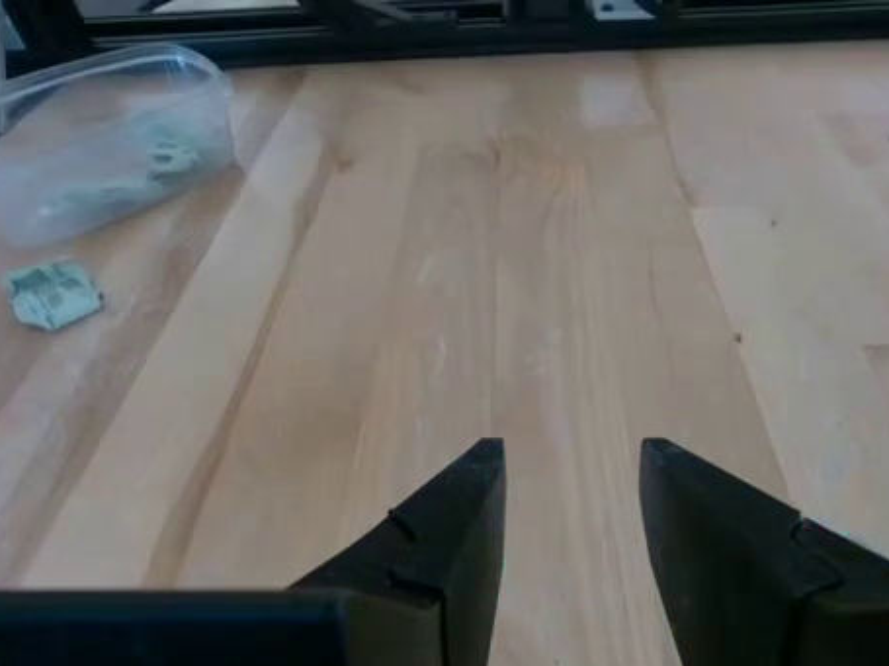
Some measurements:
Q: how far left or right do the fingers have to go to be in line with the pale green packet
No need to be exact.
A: 217 millimetres to the left
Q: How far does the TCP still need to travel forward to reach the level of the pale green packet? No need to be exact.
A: 176 millimetres
